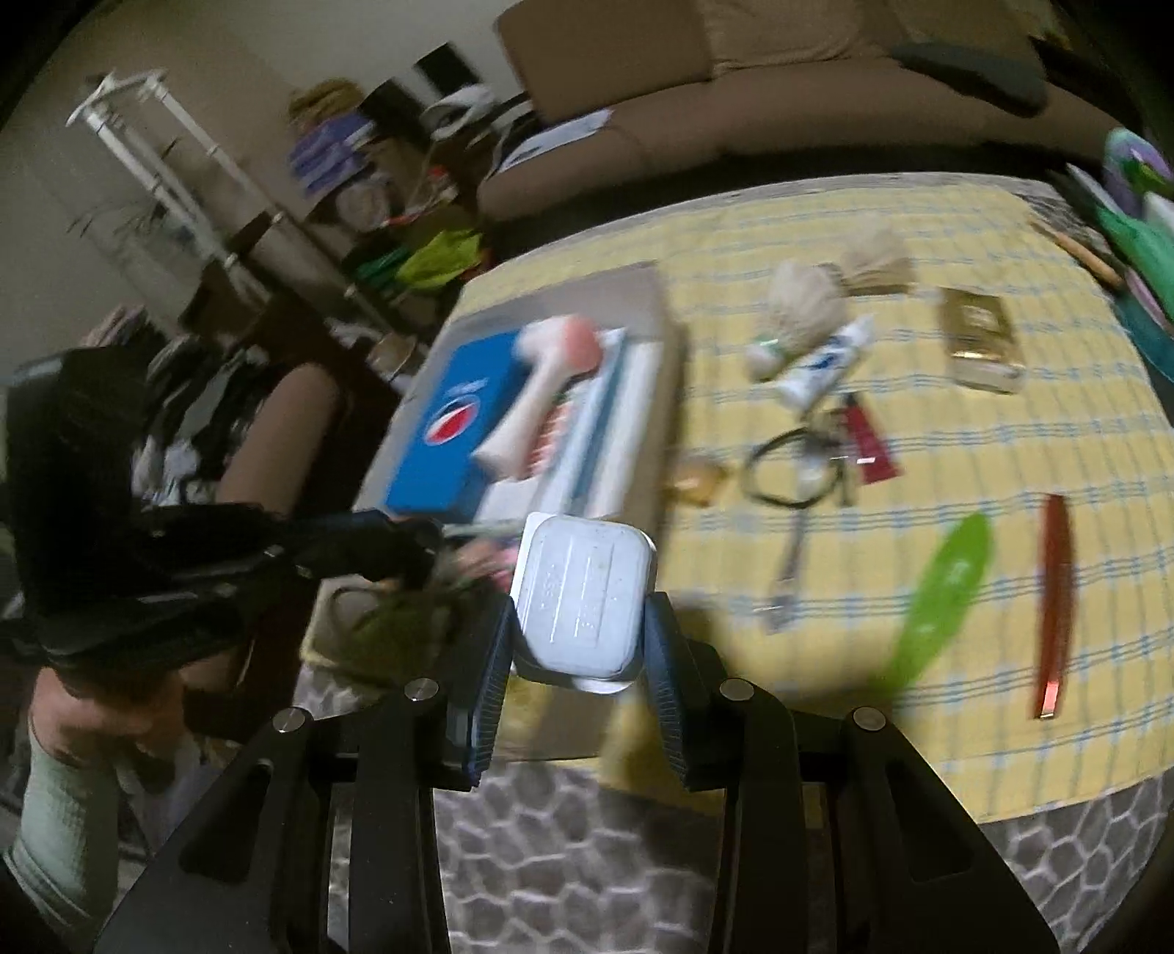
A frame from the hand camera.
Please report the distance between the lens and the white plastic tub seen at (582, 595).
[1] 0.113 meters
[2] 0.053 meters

1

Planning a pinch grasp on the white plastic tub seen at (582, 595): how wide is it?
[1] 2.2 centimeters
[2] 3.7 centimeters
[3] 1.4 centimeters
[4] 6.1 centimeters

2

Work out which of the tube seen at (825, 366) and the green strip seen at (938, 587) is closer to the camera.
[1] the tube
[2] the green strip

2

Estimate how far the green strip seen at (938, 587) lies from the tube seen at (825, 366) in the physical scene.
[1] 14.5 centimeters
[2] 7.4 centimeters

1

